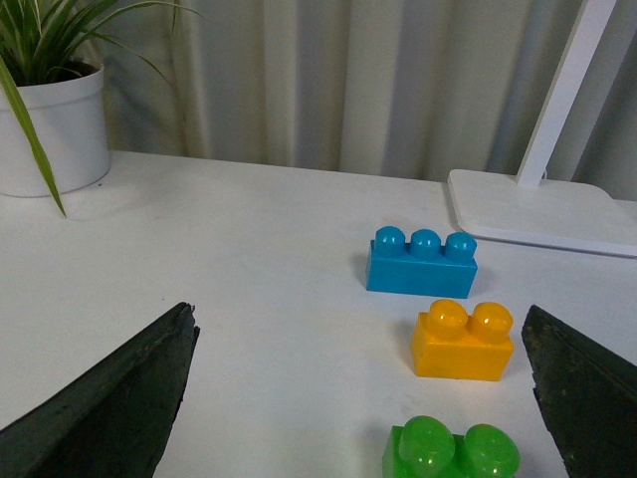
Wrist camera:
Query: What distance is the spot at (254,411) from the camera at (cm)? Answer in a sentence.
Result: The spot at (254,411) appears at a camera distance of 27.6 cm.
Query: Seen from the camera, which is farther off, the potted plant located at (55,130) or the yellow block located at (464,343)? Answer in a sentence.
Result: Looking at the potted plant located at (55,130) and the yellow block located at (464,343), the one further back is the potted plant.
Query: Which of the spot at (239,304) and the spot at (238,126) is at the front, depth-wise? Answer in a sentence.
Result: Of the spot at (239,304) and the spot at (238,126), the camera is closer to the spot at (239,304).
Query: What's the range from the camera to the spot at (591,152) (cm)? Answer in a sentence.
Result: The photo places the spot at (591,152) at a depth of 65.2 cm.
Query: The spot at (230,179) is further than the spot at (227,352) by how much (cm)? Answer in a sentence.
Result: The camera's distance to the spot at (230,179) is greater than its distance to the spot at (227,352) by 26.9 cm.
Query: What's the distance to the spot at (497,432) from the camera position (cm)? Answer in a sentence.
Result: Seen from the camera, the spot at (497,432) lies at a depth of 21.3 cm.
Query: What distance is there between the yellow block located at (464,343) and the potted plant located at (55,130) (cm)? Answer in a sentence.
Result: The actual distance between the yellow block located at (464,343) and the potted plant located at (55,130) is close to 49.0 cm.
